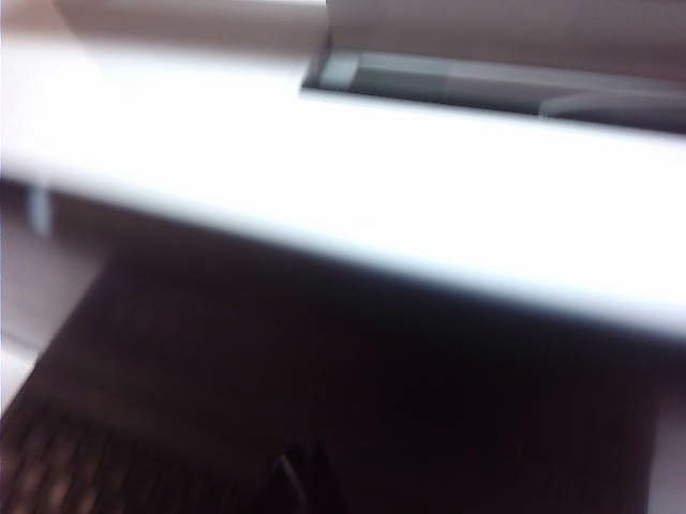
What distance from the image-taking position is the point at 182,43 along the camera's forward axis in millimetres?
512

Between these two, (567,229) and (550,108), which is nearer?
(567,229)

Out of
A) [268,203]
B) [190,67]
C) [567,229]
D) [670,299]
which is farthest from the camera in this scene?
[190,67]

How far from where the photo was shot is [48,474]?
281mm

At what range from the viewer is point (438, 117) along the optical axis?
0.40 meters

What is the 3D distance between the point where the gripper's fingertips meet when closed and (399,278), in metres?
0.24

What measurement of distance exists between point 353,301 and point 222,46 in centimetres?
32.7

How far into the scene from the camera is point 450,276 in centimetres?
32.6

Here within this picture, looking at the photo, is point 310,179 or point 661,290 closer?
point 661,290

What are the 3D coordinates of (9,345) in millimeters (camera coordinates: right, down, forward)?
(-245, 65, 351)

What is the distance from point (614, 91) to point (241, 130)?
12.13 inches

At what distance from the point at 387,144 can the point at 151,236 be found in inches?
7.90

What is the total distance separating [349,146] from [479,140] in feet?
0.34

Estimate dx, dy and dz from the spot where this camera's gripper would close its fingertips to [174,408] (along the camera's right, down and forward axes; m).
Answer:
(-0.095, 0.054, 0.196)

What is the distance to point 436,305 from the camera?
1.035ft

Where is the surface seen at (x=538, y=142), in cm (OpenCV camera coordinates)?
(14.5, -8.6, 37.4)

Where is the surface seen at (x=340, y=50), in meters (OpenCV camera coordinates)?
(-0.008, -0.195, 0.465)

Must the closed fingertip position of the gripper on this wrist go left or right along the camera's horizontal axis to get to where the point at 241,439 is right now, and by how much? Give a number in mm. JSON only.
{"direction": "left", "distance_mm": 52}

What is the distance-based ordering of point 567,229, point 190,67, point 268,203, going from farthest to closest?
point 190,67, point 268,203, point 567,229

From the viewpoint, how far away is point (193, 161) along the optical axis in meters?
0.42

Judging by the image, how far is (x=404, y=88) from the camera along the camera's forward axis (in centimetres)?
42.6

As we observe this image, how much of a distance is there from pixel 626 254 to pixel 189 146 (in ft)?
1.16

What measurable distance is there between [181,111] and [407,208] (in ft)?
0.80

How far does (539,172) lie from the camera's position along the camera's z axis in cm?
35.9

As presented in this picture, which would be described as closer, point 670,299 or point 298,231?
point 670,299

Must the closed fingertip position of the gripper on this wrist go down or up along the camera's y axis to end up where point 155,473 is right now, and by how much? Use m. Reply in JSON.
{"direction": "down", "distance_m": 0.084}

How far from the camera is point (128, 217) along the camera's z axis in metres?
0.40
